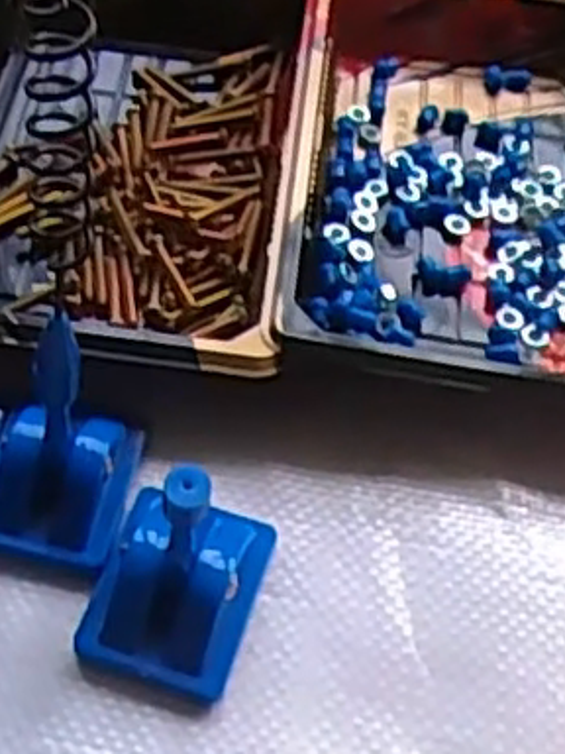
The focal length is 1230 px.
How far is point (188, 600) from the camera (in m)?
0.25
